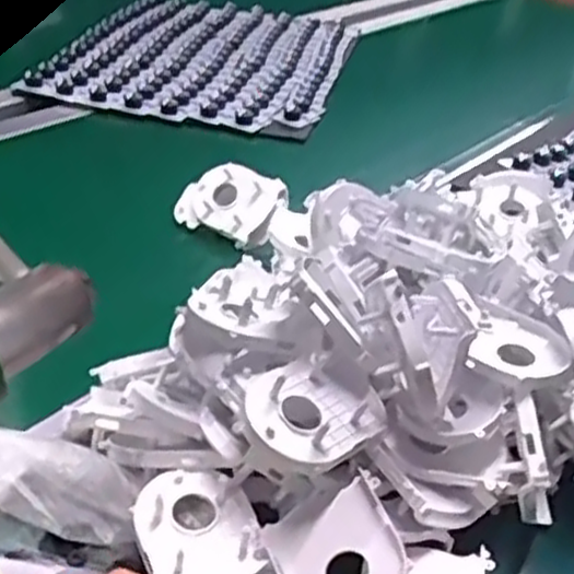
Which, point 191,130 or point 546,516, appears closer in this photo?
point 546,516

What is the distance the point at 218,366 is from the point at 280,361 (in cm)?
5.0

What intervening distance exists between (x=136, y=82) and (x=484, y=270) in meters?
0.570

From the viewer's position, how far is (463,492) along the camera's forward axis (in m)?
0.473

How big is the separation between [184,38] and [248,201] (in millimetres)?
471

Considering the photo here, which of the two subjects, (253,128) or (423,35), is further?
(423,35)

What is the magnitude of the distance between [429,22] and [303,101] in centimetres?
68.2

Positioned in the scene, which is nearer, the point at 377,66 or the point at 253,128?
the point at 253,128

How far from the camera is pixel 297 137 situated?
3.132 feet

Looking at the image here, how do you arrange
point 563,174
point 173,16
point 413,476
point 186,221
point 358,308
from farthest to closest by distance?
1. point 173,16
2. point 563,174
3. point 186,221
4. point 358,308
5. point 413,476

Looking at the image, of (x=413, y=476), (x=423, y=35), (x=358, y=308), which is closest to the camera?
(x=413, y=476)

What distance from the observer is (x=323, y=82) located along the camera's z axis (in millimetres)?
1066

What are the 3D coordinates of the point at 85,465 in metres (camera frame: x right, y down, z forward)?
(-0.115, 0.102, 0.472)

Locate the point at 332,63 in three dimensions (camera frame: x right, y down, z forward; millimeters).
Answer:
(62, -296, 1125)

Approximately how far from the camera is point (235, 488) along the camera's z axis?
461mm

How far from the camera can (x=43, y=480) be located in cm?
47.0

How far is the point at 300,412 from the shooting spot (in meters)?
0.462

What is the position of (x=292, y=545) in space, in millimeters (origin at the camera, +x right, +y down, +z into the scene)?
(3, 140, 438)

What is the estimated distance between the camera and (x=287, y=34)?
118.5 cm

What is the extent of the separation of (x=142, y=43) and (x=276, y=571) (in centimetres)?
83.9

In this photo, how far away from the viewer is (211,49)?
3.627 ft

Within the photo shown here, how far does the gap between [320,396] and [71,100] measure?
0.636 meters

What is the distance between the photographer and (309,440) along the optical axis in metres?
0.437
